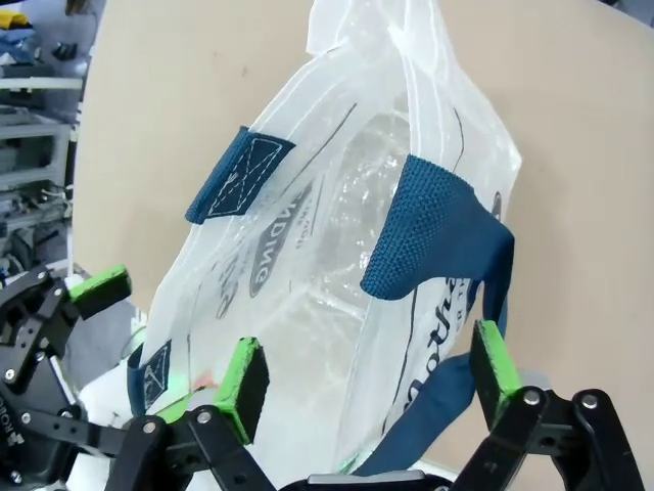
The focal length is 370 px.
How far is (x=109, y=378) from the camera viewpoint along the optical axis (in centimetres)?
62.0

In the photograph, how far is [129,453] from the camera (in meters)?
0.077

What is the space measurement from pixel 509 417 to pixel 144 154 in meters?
0.519

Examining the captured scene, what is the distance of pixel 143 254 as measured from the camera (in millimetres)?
491

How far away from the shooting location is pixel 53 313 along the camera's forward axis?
0.166 meters

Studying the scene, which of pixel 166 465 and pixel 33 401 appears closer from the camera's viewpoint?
pixel 166 465

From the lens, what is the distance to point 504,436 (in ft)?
0.257

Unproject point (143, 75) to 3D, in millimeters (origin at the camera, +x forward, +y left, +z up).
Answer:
(443, 272, 253)

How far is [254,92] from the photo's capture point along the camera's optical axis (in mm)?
386

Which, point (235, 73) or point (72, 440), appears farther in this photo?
point (235, 73)

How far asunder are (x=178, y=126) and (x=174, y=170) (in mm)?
58

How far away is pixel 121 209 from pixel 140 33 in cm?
27.1

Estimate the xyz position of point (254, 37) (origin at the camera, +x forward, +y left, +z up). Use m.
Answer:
(0.373, 0.090, 0.247)

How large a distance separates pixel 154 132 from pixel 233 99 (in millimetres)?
138

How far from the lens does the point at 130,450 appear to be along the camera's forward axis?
0.256ft

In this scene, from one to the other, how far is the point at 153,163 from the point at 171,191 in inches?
2.07

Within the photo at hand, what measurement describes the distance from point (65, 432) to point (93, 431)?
1.4cm

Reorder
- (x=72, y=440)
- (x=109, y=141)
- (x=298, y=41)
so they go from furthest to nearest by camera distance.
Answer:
(x=109, y=141) > (x=298, y=41) > (x=72, y=440)

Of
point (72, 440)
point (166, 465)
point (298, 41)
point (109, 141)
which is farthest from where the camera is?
point (109, 141)

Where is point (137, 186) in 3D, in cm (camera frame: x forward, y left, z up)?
(47.6, 28.0, 9.3)

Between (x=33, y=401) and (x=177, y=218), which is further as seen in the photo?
(x=177, y=218)

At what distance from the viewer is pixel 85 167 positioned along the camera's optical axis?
525mm

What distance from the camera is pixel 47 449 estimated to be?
120 mm
